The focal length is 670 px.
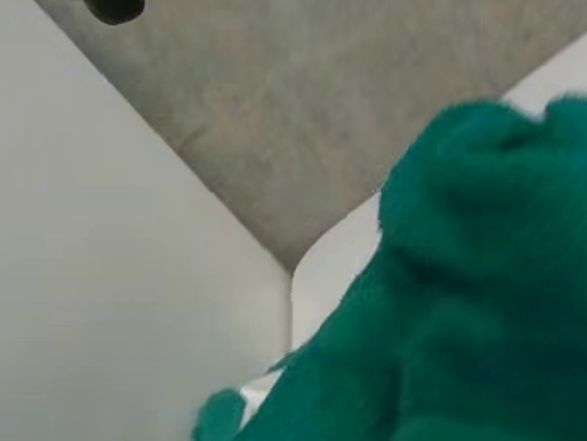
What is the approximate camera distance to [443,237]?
0.253m

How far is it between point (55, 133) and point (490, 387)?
0.312 m

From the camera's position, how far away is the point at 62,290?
32.9 cm

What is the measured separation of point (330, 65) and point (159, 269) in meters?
0.233

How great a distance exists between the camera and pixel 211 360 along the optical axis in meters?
0.391

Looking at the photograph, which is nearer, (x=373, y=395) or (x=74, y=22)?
(x=373, y=395)

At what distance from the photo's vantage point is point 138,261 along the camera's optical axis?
1.316 ft

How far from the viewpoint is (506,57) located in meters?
0.541

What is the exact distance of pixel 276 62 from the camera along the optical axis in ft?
1.787

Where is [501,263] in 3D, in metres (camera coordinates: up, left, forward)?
(-0.015, -0.071, 0.222)

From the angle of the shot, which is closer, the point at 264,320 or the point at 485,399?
the point at 485,399

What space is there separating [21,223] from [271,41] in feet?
0.895

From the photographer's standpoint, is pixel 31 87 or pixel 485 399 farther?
pixel 31 87

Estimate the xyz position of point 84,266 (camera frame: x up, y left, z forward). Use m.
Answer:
(-0.023, 0.105, 0.357)

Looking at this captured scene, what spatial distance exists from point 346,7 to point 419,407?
39.5 centimetres

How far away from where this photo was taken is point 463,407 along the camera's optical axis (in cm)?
20.2

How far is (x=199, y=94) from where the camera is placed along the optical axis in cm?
55.6
